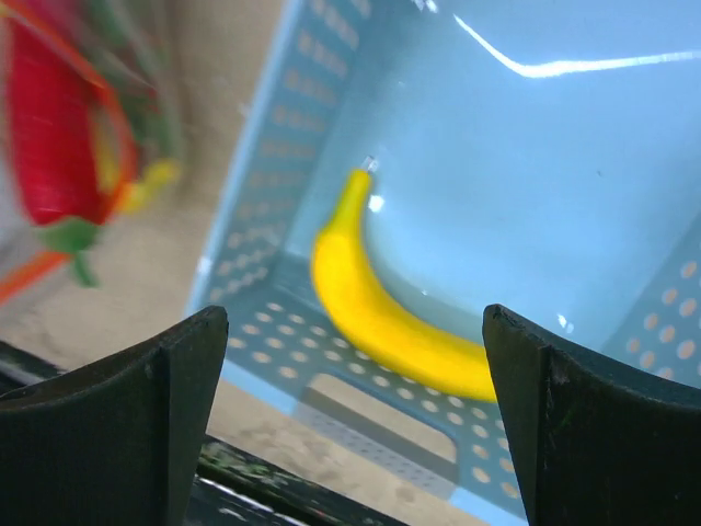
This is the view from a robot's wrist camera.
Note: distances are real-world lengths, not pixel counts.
- Find the distance between the point at (284, 407) and the point at (558, 52). Tell me briefly.
- About 21.6 cm apart.
- the point at (577, 276) further from lens than the point at (284, 407)
- Yes
- What's the distance to the point at (207, 46) from the camera position? Tell me briefly.
- Approximately 24.9 cm.
- What is the direct line distance between the point at (410, 30) and the point at (207, 46)? Tell me briefly.
- Just about 11.9 cm.
- Camera distance of the point at (558, 52)? Tell me briefly.
- 21.0 cm, roughly.
